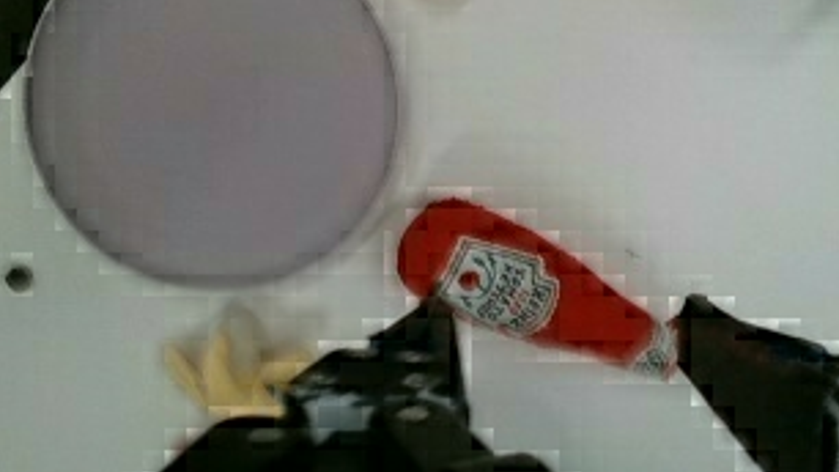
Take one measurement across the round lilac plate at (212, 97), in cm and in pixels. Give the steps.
Physical span ≈ 23.6 cm
Edges: (28, 101), (396, 101)
Span in pixels = 396 - 28 = 368 px
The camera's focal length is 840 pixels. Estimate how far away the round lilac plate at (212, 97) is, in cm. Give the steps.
Depth = focal length × physical span / span in pixels = 840 × 23.6 / 368 = 53.9 cm
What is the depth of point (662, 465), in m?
0.57
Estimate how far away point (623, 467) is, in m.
0.57
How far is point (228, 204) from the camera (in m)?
0.56
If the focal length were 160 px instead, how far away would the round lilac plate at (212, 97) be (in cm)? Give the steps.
Depth = focal length × physical span / span in pixels = 160 × 23.6 / 368 = 10.3 cm
